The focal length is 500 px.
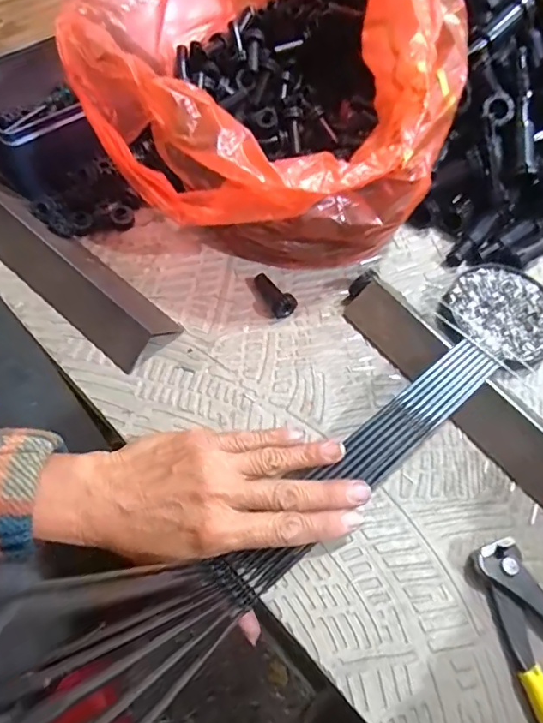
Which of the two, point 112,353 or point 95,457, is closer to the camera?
point 95,457

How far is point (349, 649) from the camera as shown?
0.266 meters

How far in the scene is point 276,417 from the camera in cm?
32.8

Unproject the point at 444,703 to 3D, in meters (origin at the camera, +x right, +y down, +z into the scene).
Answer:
(0.090, 0.179, 0.258)

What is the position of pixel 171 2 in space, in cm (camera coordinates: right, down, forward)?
(-8.7, -31.5, 43.7)

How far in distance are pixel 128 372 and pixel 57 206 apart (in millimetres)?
148

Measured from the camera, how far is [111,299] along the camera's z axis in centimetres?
33.3

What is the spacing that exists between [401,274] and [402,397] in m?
0.126

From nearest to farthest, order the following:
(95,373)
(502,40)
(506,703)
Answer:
(506,703) < (95,373) < (502,40)

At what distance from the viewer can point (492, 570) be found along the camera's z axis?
0.921 ft

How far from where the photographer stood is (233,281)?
37.9 cm

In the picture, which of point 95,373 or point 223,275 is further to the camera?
point 223,275

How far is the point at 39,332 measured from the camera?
342 mm

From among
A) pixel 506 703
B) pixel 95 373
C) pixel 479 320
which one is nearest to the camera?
pixel 506 703

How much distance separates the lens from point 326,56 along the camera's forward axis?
43.5 centimetres

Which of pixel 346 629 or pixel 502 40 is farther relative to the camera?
pixel 502 40

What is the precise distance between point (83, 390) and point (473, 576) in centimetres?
26.5

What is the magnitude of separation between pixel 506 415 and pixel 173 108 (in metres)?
0.281

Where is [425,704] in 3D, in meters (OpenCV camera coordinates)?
(0.080, 0.178, 0.257)

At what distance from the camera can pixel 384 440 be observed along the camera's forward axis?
307mm

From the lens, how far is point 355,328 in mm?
367

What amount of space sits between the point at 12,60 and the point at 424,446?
43.9 centimetres

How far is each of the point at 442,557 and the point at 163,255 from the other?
0.939 ft
